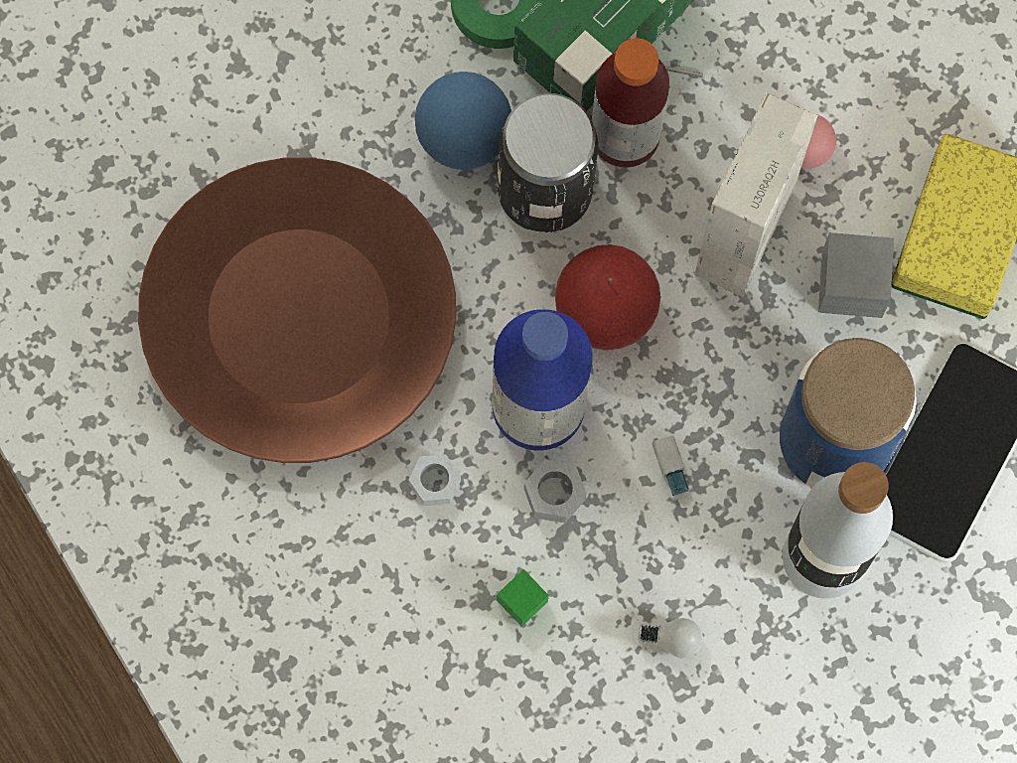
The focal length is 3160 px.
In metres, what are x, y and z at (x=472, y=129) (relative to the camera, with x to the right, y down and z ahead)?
(-0.026, -0.179, 2.241)

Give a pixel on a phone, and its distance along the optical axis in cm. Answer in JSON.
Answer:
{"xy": [953, 452], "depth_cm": 224.6}

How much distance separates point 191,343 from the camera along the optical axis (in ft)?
7.41

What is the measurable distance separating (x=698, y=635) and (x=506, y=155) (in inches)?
14.13

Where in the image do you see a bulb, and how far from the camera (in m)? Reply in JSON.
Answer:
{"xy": [674, 637], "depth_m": 2.191}

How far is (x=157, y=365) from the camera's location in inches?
88.15

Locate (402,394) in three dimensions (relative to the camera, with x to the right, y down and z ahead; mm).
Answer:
(-75, 10, 2241)

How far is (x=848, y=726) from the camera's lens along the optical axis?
7.230 ft

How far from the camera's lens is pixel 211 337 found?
2.26 metres

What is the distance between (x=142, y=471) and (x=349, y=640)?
0.19 m

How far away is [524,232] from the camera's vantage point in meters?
2.29

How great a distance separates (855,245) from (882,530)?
25.3 centimetres

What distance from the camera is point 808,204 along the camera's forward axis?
2300 millimetres

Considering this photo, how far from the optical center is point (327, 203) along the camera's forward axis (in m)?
2.28

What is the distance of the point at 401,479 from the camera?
2244mm

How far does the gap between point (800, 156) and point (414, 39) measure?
12.95 inches
